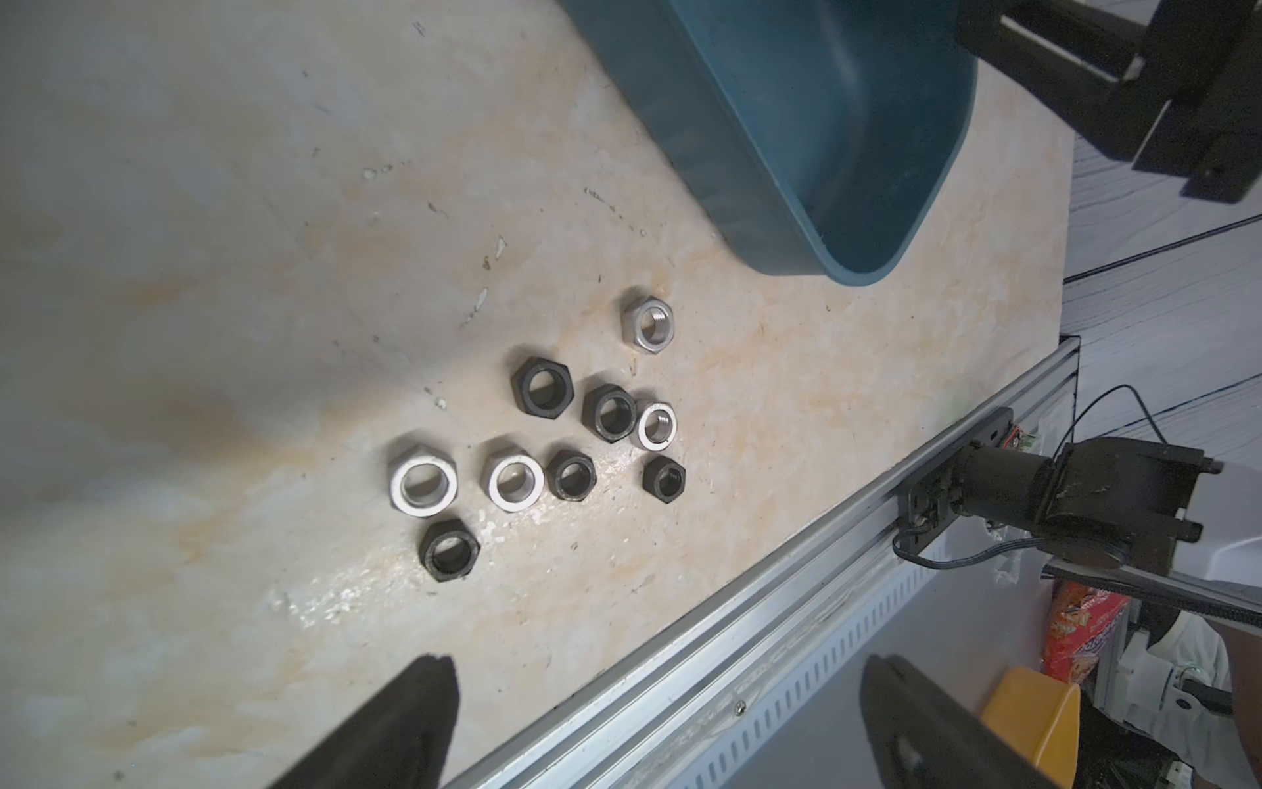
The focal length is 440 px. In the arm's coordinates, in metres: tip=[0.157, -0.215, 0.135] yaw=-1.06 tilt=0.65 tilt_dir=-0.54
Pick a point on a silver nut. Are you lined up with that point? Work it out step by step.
Silver nut: pixel (651, 319)
Spot straight below the gripper: (500, 507)
Error right in the picture ≈ 0.082 m
Error up in the picture ≈ 0.075 m
Picture right, in the arm's axes = (cos(yaw), sin(yaw)) = (cos(-1.06), sin(-1.06)) = (0.489, -0.872)
Picture up, in the arm's axes = (-sin(yaw), cos(yaw)) = (0.872, 0.489)
Move = error right * picture right + error up * picture up = 0.082 * (0.489, -0.872) + 0.075 * (0.872, 0.489) = (0.105, -0.035) m
Goal = tip + move = (0.157, -0.215) + (0.105, -0.035) = (0.262, -0.250) m
Distance to move = sqrt(0.105^2 + (-0.035)^2) = 0.111 m
Lined up (within 0.02 m)? 0.111 >= 0.02, so no
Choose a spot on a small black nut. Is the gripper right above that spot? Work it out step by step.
Small black nut: pixel (449, 544)
Spot straight below the gripper: (500, 507)
Error right in the picture ≈ -0.019 m
Error up in the picture ≈ -0.015 m
Picture right, in the arm's axes = (cos(yaw), sin(yaw)) = (cos(-1.06), sin(-1.06)) = (0.489, -0.872)
Picture up, in the arm's axes = (-sin(yaw), cos(yaw)) = (0.872, 0.489)
Move = error right * picture right + error up * picture up = -0.019 * (0.489, -0.872) + (-0.015) * (0.872, 0.489) = (-0.022, 0.009) m
Goal = tip + move = (0.157, -0.215) + (-0.022, 0.009) = (0.135, -0.206) m
Distance to move = sqrt((-0.022)^2 + 0.009^2) = 0.024 m
Lined up (within 0.02 m)? 0.024 >= 0.02, so no
